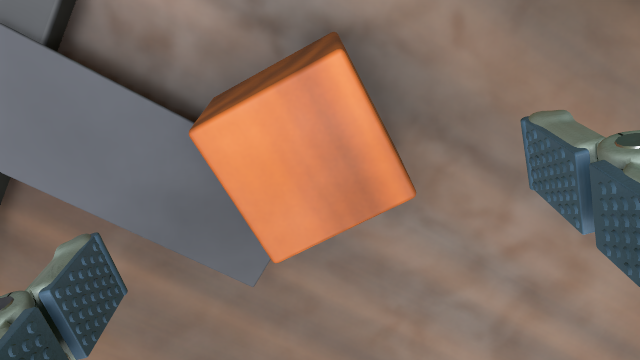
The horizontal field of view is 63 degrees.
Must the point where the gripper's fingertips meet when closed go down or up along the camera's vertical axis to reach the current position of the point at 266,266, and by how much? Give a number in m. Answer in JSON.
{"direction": "down", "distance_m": 0.033}

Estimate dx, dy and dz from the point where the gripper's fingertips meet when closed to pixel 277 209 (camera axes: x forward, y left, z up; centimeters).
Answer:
(1.8, 1.3, -0.1)

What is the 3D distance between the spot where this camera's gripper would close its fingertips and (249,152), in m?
0.03

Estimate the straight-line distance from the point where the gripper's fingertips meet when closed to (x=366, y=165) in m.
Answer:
0.03

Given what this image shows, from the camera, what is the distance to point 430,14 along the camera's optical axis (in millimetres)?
211

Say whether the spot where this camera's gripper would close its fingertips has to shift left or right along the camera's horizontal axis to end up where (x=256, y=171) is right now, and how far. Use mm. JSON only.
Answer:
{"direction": "left", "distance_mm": 20}

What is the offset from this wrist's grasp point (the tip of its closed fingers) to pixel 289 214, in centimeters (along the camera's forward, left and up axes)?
(1.9, 0.9, -0.3)

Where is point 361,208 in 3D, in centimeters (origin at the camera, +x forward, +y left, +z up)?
(18.8, -1.5, -1.0)

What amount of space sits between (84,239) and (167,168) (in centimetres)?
5.6

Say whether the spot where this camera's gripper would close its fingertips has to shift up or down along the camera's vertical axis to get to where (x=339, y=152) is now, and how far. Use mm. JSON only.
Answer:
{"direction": "up", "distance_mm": 19}

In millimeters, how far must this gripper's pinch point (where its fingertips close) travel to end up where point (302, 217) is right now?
20

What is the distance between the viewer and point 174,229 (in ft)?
0.74

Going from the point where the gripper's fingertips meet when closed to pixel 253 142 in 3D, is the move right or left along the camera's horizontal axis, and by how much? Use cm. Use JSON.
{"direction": "left", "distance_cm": 2.0}

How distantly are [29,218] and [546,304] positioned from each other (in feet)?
0.84

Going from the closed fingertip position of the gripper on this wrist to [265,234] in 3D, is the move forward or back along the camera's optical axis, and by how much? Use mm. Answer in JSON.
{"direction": "forward", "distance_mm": 22}

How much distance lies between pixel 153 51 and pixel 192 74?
1.8cm

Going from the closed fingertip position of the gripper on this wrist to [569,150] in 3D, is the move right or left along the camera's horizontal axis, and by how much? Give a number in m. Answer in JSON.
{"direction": "right", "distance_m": 0.065}

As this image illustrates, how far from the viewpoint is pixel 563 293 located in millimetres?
264

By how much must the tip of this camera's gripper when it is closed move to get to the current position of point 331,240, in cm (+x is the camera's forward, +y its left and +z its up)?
(8.0, -0.8, -1.9)

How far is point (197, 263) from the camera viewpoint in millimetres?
253
